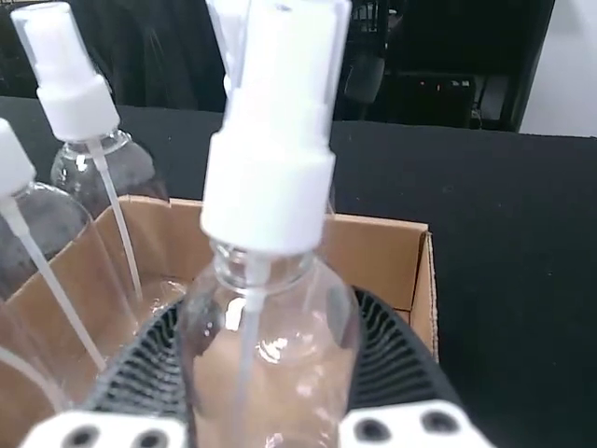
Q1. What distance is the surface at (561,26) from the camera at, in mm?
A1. 1293 millimetres

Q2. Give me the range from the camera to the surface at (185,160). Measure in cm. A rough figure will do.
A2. 35 centimetres

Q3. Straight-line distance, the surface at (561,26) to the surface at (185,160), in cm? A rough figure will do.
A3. 142 centimetres

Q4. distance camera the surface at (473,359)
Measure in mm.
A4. 187 millimetres

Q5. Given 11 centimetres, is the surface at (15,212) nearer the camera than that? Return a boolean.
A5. false

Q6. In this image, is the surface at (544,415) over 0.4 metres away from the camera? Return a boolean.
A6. false

